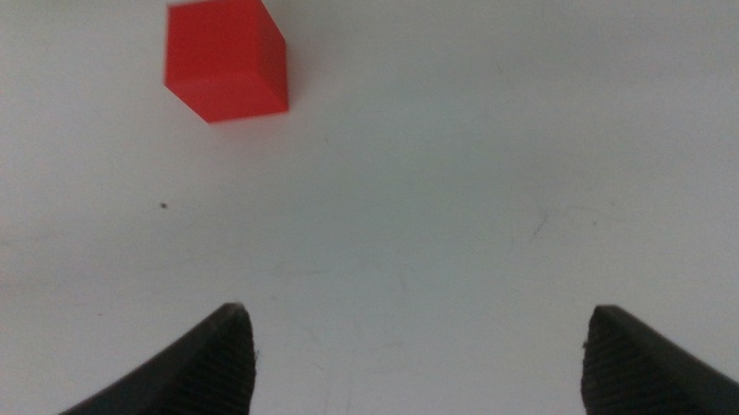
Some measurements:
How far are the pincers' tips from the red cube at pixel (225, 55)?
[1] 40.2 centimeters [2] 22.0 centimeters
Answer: 2
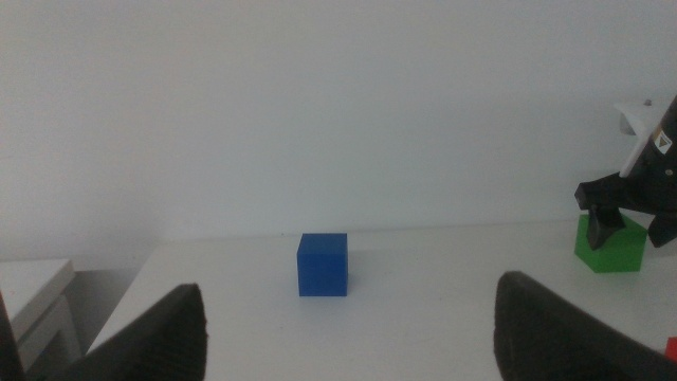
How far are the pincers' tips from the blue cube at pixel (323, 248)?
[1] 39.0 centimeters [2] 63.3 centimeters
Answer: 1
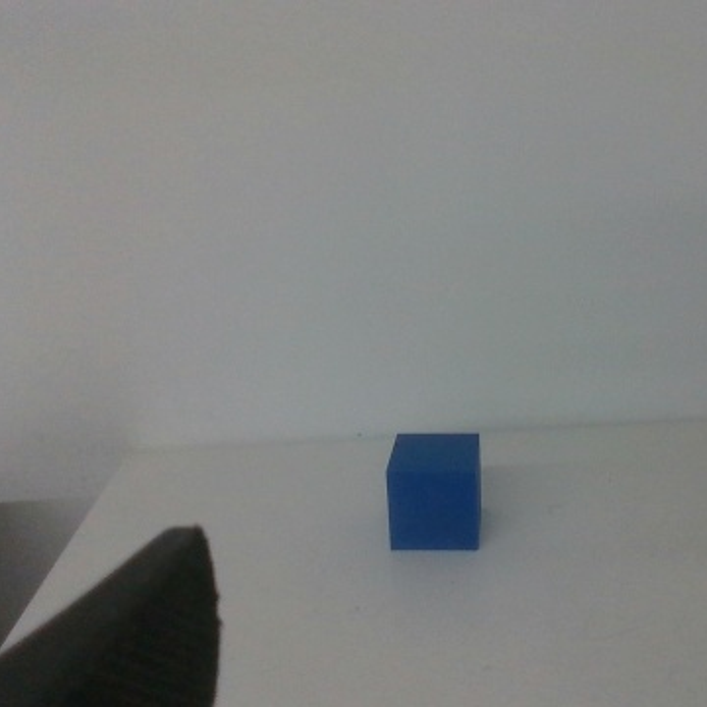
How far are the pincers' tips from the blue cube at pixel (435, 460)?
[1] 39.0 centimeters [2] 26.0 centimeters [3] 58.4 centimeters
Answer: 1
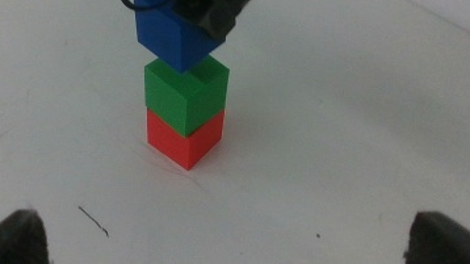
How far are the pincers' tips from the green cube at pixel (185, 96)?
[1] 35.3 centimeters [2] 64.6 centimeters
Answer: 1
